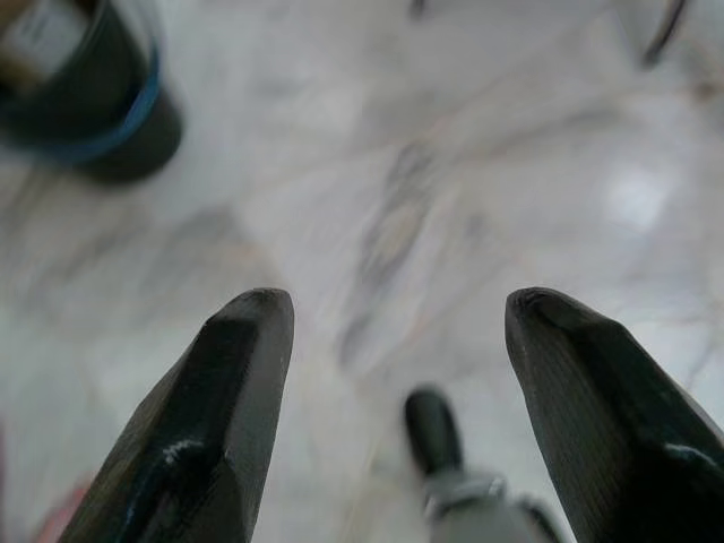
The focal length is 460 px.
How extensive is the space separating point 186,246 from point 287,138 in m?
0.261

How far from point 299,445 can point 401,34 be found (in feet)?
2.427

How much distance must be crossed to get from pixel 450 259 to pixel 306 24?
53.4cm

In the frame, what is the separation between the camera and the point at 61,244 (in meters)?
0.819

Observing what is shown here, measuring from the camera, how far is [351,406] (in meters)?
0.670

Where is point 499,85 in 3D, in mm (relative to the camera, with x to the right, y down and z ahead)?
(244, -337, 821)

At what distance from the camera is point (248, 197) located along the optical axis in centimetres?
79.8

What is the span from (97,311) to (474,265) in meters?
0.644

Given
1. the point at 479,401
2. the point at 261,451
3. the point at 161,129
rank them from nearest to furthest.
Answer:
the point at 261,451 < the point at 479,401 < the point at 161,129

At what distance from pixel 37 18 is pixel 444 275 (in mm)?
692

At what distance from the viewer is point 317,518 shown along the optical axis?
2.091ft

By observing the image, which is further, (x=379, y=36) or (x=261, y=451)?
(x=379, y=36)

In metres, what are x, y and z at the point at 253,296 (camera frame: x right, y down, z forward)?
(-0.022, 0.005, 0.089)

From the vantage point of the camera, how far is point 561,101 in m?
0.811

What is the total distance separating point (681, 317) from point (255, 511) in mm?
777

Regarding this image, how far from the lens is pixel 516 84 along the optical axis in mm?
821

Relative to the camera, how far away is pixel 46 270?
31.90 inches

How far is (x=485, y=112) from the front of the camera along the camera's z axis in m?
0.808

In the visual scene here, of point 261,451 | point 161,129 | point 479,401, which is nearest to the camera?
point 261,451

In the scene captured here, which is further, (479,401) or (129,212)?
(129,212)

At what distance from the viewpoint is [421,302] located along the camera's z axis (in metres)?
0.700

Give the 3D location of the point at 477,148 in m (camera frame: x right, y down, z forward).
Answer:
(0.196, -0.212, 0.788)

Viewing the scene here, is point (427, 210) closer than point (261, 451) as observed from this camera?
No
